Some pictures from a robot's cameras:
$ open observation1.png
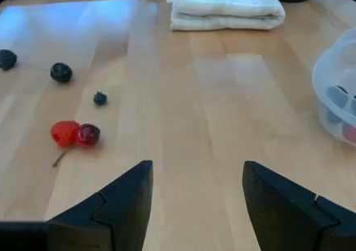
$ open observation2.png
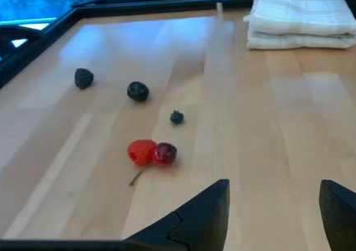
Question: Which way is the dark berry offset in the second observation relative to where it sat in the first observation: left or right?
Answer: Right.

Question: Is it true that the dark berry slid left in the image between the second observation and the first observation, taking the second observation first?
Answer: Yes.

